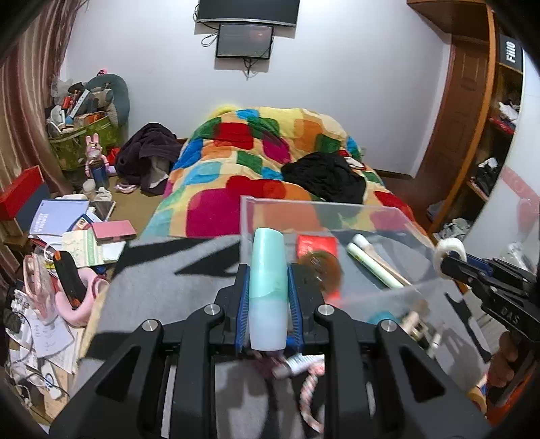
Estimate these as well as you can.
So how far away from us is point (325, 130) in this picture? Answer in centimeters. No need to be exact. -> Looks like 86 cm.
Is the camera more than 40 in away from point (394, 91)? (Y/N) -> Y.
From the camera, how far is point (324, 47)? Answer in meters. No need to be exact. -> Somewhere near 1.19 m.
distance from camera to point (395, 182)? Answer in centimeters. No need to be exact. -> Maybe 205 cm.
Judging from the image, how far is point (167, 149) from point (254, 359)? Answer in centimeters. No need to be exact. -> Roughly 85 cm.
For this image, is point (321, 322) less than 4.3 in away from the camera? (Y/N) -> Y.
